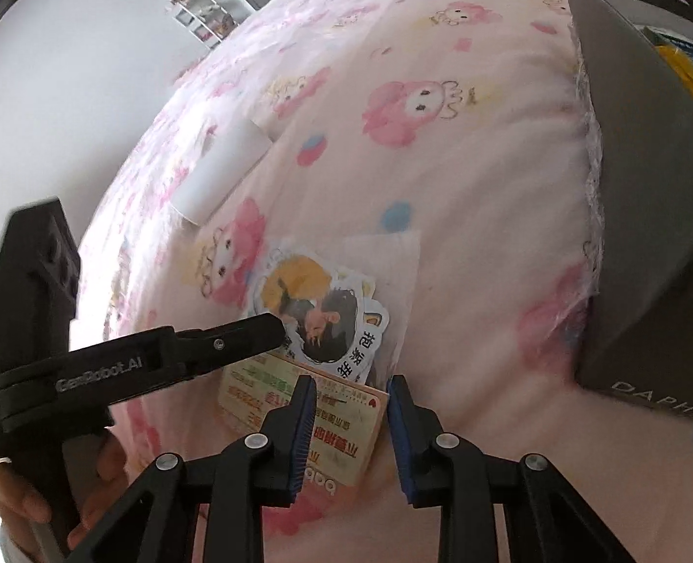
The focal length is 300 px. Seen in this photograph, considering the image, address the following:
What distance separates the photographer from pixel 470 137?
0.486 ft

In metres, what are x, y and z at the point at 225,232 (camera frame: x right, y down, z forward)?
(-0.094, -0.040, 0.221)

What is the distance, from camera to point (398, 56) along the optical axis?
8.66 inches

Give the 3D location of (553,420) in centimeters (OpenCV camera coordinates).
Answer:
(8.0, 5.2, 8.6)

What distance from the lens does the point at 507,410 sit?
95mm

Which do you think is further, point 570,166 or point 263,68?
point 263,68

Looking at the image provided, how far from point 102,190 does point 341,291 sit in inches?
92.27

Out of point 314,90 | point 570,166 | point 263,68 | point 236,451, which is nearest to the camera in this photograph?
point 236,451

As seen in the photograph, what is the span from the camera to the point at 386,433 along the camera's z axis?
4.37 inches

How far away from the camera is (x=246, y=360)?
162 mm

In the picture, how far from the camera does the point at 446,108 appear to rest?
6.50 inches

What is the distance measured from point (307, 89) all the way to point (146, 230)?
0.246 metres

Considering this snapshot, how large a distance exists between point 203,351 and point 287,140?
0.630 ft

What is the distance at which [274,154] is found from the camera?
23.4 cm

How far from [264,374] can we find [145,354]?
0.079 m

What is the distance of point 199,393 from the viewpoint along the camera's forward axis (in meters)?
0.173

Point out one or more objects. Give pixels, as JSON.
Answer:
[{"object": "dark box", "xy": [648, 225]}]

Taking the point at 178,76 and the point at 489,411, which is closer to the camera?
the point at 489,411
